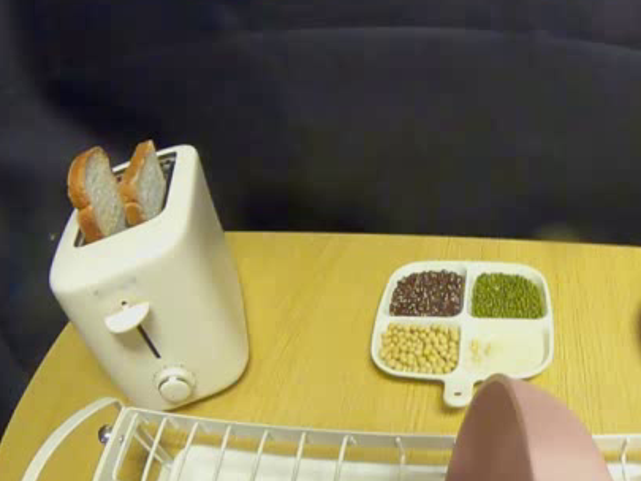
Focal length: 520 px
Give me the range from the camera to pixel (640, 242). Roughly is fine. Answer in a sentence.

Seen from the camera, pixel (640, 242) lies at a depth of 22 in.

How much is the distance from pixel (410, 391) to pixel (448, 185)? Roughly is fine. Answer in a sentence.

As the crow flies, pixel (410, 391) to pixel (448, 185) is 12 in.

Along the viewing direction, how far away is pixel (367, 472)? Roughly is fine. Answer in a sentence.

The camera is separated from pixel (367, 472) by 12 in.

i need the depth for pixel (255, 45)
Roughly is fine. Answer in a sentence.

In this image, the depth of pixel (255, 45) is roughly 21 in.

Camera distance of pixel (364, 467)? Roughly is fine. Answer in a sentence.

As far as I can tell, pixel (364, 467) is 13 in from the camera.

